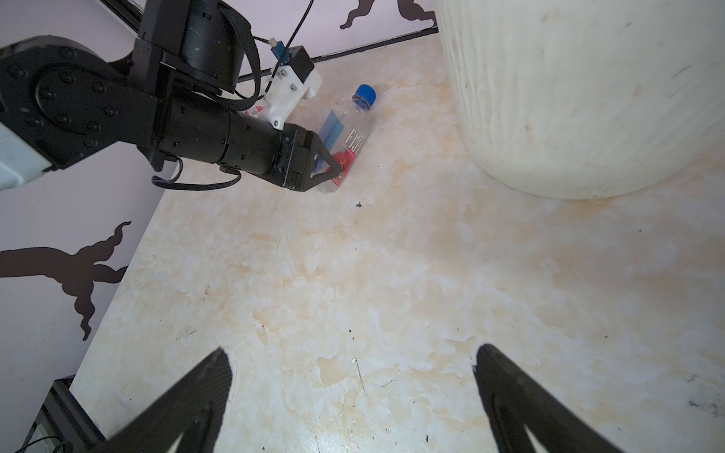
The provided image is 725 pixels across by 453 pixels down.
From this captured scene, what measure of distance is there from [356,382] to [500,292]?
0.573ft

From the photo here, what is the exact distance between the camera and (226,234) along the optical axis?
0.460 metres

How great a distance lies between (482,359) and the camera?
0.094 meters

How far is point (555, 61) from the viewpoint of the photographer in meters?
0.135

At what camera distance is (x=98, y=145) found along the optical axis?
0.186 metres

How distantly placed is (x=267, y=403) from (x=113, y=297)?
0.478 metres

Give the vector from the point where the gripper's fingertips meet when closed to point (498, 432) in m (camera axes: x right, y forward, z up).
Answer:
(0.048, -0.010, -0.017)

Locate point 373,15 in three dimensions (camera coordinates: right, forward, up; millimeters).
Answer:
(37, 463, 344)

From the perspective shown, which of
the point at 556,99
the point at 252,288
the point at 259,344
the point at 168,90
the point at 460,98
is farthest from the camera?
the point at 252,288

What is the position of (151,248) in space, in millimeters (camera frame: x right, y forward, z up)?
(-438, 551, -64)

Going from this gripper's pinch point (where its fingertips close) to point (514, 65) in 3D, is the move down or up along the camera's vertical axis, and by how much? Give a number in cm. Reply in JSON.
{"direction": "up", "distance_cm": 13.6}

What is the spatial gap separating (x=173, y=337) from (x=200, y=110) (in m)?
0.378

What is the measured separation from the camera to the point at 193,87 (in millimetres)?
219

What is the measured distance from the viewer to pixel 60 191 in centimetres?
51.5

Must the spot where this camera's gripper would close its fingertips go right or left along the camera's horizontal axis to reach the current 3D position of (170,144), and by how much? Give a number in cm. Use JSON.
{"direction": "left", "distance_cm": 16.0}

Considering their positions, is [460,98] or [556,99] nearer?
[556,99]

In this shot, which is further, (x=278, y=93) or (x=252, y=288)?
(x=252, y=288)

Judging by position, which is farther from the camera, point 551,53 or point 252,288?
point 252,288

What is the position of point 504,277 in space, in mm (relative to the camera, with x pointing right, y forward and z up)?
(150, 252, -56)

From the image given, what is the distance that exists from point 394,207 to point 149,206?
2.163ft

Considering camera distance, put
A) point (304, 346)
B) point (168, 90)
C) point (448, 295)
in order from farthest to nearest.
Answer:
point (304, 346)
point (448, 295)
point (168, 90)

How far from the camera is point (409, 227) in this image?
31.4cm

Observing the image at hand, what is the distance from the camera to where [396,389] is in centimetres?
25.8

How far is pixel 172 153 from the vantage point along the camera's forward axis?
0.753 ft

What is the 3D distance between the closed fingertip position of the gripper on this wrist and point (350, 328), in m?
0.218

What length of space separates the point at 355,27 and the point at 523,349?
1.779 feet

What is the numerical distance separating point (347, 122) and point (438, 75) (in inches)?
5.97
